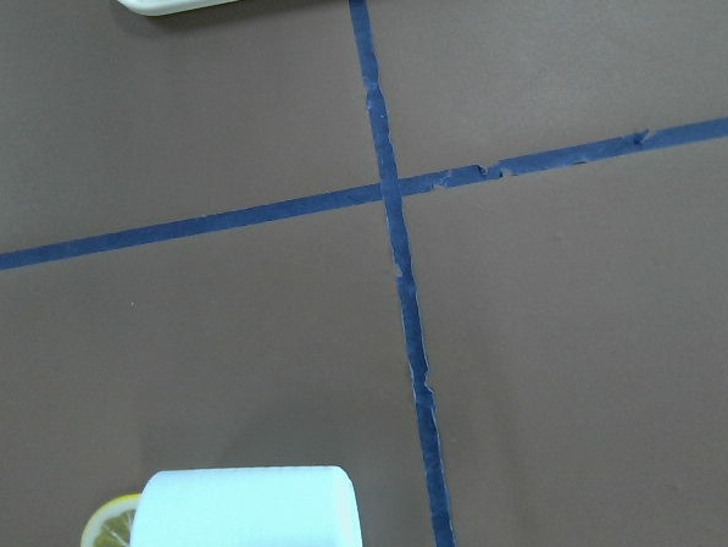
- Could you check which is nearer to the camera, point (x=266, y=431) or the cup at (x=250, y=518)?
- the cup at (x=250, y=518)
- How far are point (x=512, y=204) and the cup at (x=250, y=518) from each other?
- 19.4 centimetres
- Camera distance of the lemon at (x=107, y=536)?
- 28.9 centimetres
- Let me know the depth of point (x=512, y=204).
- 29.3 centimetres
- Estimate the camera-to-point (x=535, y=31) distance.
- 30.8 centimetres
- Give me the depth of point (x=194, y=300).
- 30.9 centimetres
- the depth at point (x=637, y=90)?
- 29.4 centimetres
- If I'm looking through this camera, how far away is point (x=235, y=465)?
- 29.1 centimetres
